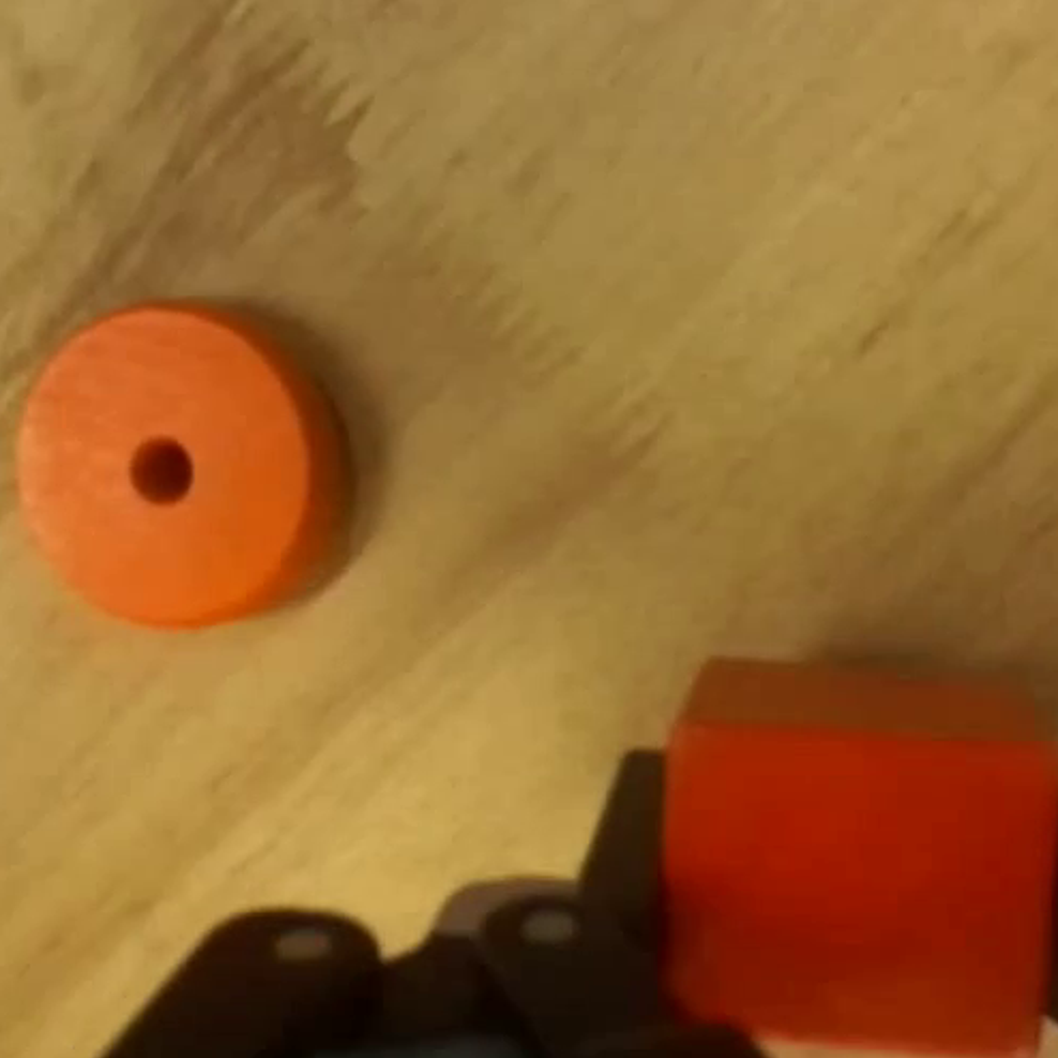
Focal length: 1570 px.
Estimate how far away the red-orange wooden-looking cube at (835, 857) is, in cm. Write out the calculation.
Physical span ≈ 3.4 cm
Opposite edges: (662, 840), (1056, 879)
Span in the image = √((1056 - 662)² + (879 - 840)²) = 396 px
Depth = focal length · physical span / span in the image = 1570 · 3.4 / 396 = 13.5 cm
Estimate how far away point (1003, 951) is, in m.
0.135
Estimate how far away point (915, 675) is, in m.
0.176
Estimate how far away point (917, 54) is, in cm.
16.4
